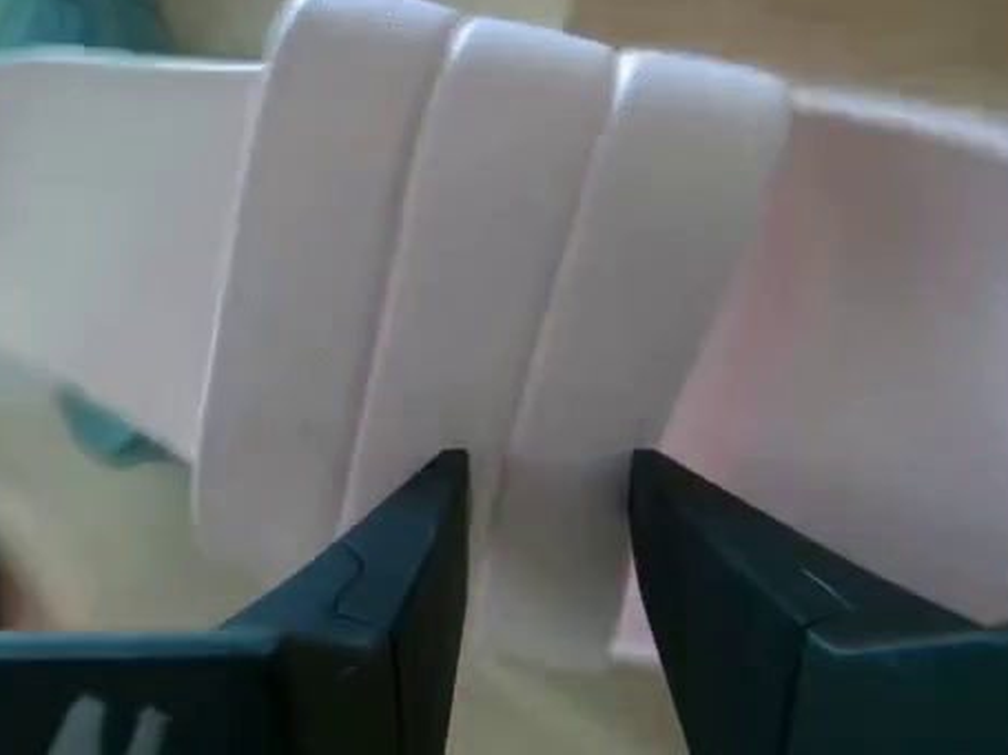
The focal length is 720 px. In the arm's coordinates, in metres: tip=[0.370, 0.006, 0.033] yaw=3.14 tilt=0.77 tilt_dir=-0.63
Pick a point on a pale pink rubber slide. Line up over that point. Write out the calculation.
Pale pink rubber slide: at (535, 246)
Where the gripper would land: (557, 481)
Gap right in the image: about 0.005 m (measured parallel to the ground, though from here the point appears left of the landing spot)
Gap up in the image: about 0.033 m
Image right, in the arm's axes = (cos(yaw), sin(yaw)) = (cos(3.14), sin(3.14)) = (-1.000, 0.002)
Image up, in the arm's axes = (-sin(yaw), cos(yaw)) = (-0.002, -1.000)
Move = gap right * image right + gap up * image up = 0.005 * (-1.000, 0.002) + 0.033 * (-0.002, -1.000) = (-0.005, -0.033) m
New position = tip + move = (0.370, 0.006) + (-0.005, -0.033) = (0.365, -0.027) m
Length of the move = sqrt((-0.005)^2 + (-0.033)^2) = 0.033 m
Already lined up (within 0.02 m)? 0.033 >= 0.02, so no
